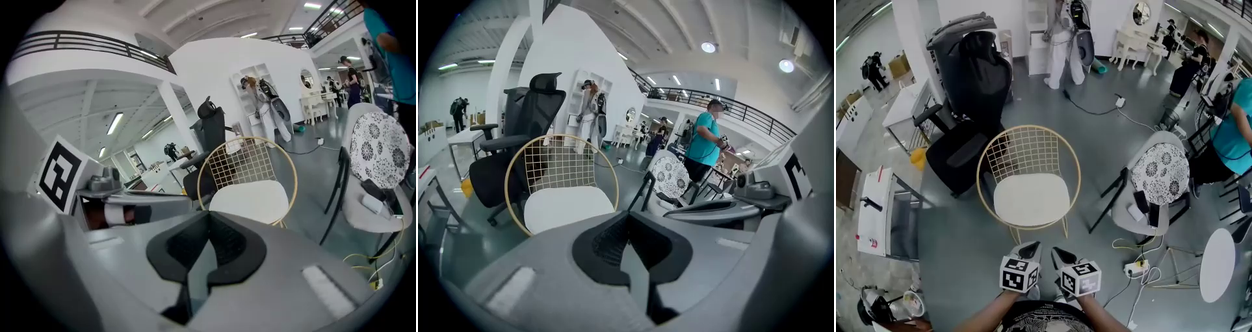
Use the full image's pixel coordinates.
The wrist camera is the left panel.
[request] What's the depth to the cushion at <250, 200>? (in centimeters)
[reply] 46.3
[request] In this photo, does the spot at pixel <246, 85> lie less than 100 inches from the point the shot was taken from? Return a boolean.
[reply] true
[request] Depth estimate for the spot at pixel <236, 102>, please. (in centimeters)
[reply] 231.3
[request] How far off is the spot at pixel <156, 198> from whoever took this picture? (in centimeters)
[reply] 9.7
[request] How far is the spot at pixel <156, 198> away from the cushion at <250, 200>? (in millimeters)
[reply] 476
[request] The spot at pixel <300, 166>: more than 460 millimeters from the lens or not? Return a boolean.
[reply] true
